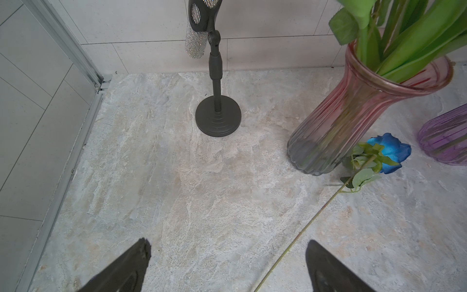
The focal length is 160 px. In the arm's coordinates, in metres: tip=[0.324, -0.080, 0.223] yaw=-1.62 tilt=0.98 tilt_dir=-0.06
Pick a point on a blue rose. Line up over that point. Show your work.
Blue rose: at (398, 150)
Spot straight below the gripper: (226, 248)
Offset right in the picture ≈ 0.323 m
Offset up in the picture ≈ 0.150 m
Picture right, in the arm's axes = (cos(yaw), sin(yaw)) = (cos(-1.62), sin(-1.62)) = (-0.049, -0.999)
Picture up, in the arm's axes = (-sin(yaw), cos(yaw)) = (0.999, -0.049)
Move = offset right · picture right + offset up · picture up = 0.323 · (-0.049, -0.999) + 0.150 · (0.999, -0.049) = (0.134, -0.330) m
Target = tip + move = (0.324, -0.080) + (0.134, -0.330) = (0.458, -0.410) m
Length of the move = √(0.134² + (-0.330)²) = 0.356 m
Lined up before the move (within 0.02 m)? 0.356 ≥ 0.02, so no
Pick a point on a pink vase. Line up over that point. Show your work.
Pink vase: at (329, 132)
Spot straight below the gripper: (226, 248)
Offset right in the picture ≈ 0.162 m
Offset up in the picture ≈ 0.148 m
Picture right, in the arm's axes = (cos(yaw), sin(yaw)) = (cos(-1.62), sin(-1.62)) = (-0.049, -0.999)
Picture up, in the arm's axes = (-sin(yaw), cos(yaw)) = (0.999, -0.049)
Move = offset right · picture right + offset up · picture up = 0.162 · (-0.049, -0.999) + 0.148 · (0.999, -0.049) = (0.140, -0.169) m
Target = tip + move = (0.324, -0.080) + (0.140, -0.169) = (0.464, -0.249) m
Length of the move = √(0.140² + (-0.169)²) = 0.219 m
Lined up before the move (within 0.02 m)? 0.219 ≥ 0.02, so no
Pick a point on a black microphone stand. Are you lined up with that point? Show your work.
Black microphone stand: at (218, 116)
Spot straight below the gripper: (226, 248)
Offset right in the picture ≈ -0.021 m
Offset up in the picture ≈ 0.258 m
Picture right, in the arm's axes = (cos(yaw), sin(yaw)) = (cos(-1.62), sin(-1.62)) = (-0.049, -0.999)
Picture up, in the arm's axes = (-sin(yaw), cos(yaw)) = (0.999, -0.049)
Move = offset right · picture right + offset up · picture up = -0.021 · (-0.049, -0.999) + 0.258 · (0.999, -0.049) = (0.259, 0.008) m
Target = tip + move = (0.324, -0.080) + (0.259, 0.008) = (0.583, -0.072) m
Length of the move = √(0.259² + 0.008²) = 0.259 m
Lined up (within 0.02 m)? 0.259 ≥ 0.02, so no
